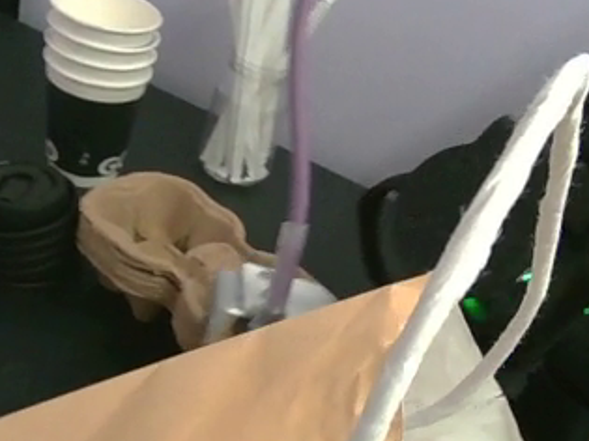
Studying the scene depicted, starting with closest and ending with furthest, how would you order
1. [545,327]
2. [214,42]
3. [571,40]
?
[545,327] < [571,40] < [214,42]

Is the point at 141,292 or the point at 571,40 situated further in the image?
the point at 571,40

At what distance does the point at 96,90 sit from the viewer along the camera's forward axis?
0.604 metres

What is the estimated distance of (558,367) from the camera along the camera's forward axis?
487 mm

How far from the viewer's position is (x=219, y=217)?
0.564 meters

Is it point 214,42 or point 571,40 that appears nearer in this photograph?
point 571,40

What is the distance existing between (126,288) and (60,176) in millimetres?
106

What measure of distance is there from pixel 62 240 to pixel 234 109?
23.9 cm

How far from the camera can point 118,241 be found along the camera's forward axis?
0.500 metres

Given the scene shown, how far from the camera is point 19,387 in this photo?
1.535 ft

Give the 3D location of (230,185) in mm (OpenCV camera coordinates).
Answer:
(-63, -34, 738)

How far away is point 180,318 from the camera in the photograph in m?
0.479

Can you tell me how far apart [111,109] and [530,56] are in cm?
41.6

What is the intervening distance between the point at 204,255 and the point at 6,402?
0.517ft

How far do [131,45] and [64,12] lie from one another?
2.16 inches

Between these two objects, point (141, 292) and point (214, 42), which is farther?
point (214, 42)

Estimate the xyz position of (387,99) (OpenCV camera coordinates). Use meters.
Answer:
(0.104, -0.133, 0.822)

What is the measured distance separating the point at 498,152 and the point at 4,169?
0.403 metres

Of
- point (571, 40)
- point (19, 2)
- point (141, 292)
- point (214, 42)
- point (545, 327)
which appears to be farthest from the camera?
point (19, 2)

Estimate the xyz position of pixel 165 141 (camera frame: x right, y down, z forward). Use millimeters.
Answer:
(-134, -82, 776)

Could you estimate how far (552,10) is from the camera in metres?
0.717

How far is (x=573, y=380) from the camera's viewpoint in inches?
18.93

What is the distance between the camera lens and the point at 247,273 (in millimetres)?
334
